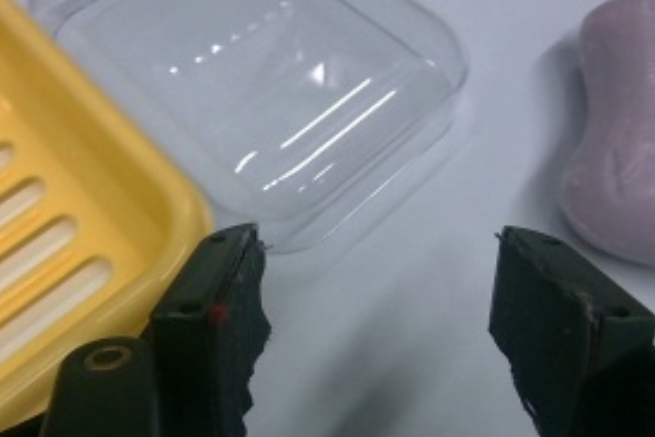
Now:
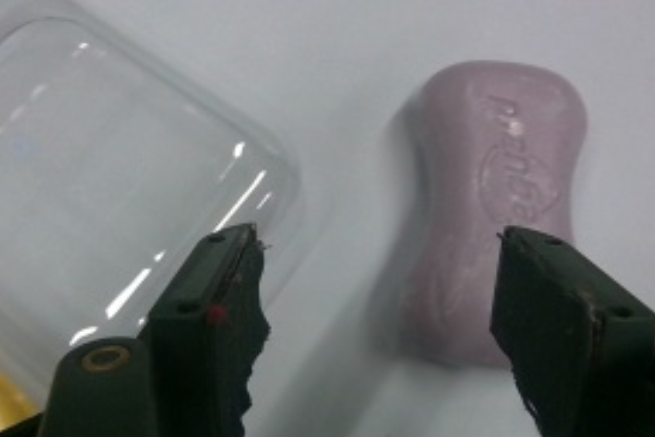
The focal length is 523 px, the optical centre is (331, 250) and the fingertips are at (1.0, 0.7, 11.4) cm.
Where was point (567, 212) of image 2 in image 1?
out of view
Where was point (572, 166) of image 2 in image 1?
out of view
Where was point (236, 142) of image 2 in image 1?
[393, 51]
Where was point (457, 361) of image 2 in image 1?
[622, 244]
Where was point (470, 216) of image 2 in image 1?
[648, 103]
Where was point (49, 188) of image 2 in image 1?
[212, 65]
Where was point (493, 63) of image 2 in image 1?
out of view
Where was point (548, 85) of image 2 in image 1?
out of view
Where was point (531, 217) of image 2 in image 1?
out of view
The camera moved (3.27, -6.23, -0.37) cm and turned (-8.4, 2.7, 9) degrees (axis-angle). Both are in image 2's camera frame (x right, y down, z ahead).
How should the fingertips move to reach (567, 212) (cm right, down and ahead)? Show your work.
In image 1: out of view, so can't triangulate
Estimated depth: about 14.0 cm
Right of the camera = (x - centre x) * depth / focal length = (567 - 331) * 14.0 / 523 = 6.3 cm
Down from the camera = (y - centre y) * depth / focal length = (212 - 250) * 14.0 / 523 = -1.0 cm
From the fingertips = (right, down, depth) - fingertips = (6.3, -1.0, 14.0) - (1.0, 0.7, 11.4) = (5.3, -1.7, 2.6) cm
Between the fingers? no
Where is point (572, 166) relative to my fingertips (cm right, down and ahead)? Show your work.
In image 1: out of view, so can't triangulate
Estimated depth: about 14.6 cm
Right of the camera = (x - centre x) * depth / focal length = (572 - 331) * 14.6 / 523 = 6.7 cm
Down from the camera = (y - centre y) * depth / focal length = (166 - 250) * 14.6 / 523 = -2.3 cm
From the fingertips = (right, down, depth) - fingertips = (6.7, -2.3, 14.6) - (1.0, 0.7, 11.4) = (5.7, -3.0, 3.2) cm
Between the fingers? no
